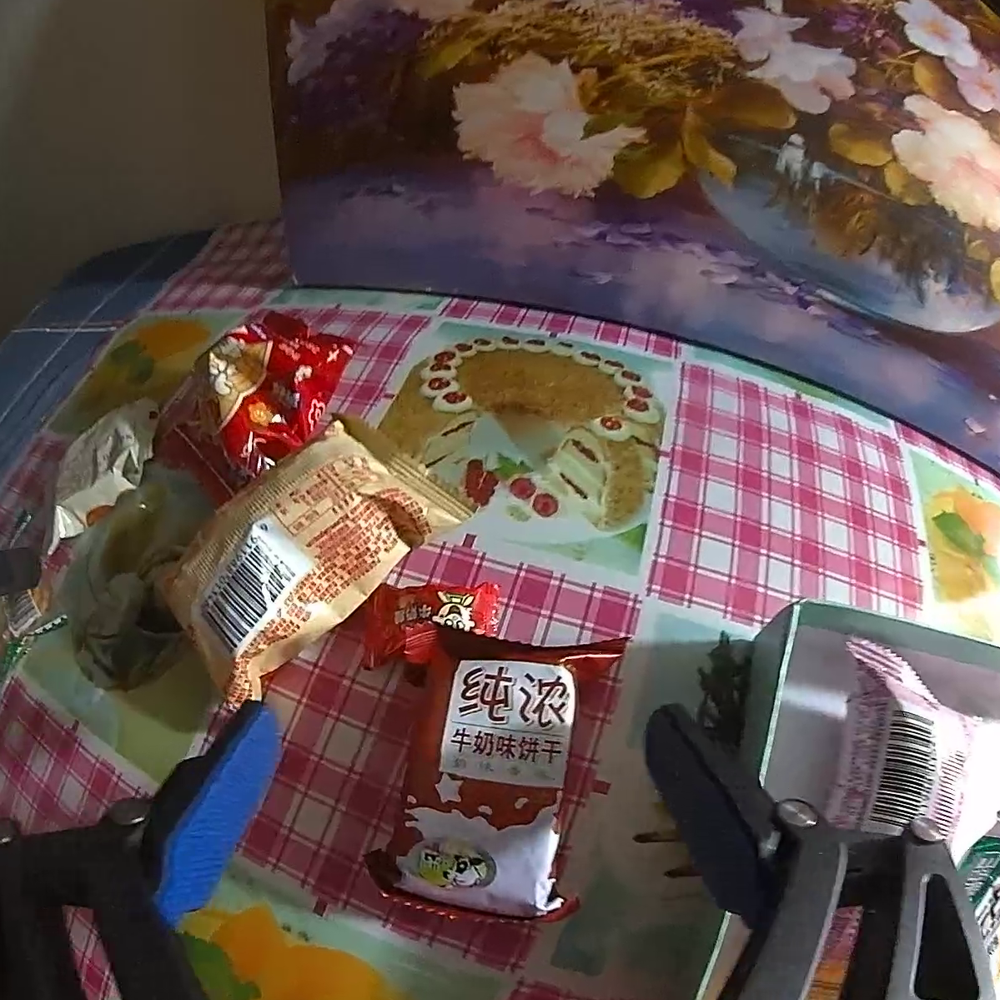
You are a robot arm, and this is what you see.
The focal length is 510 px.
Left/right direction to push the dark red milk-biscuit packet at pixel (491, 776) to the tan packet at pixel (299, 559): left.
To place the small red candy at pixel (433, 617) at the box at pixel (778, 691), the robot would have to move it horizontally to the right in the image.
The vertical direction in the picture that takes the small red candy at pixel (433, 617) to the dark red milk-biscuit packet at pixel (491, 776) is down.
Looking at the image, the tan packet at pixel (299, 559) is positioned relative to the dark red milk-biscuit packet at pixel (491, 776) in this vertical direction: up.
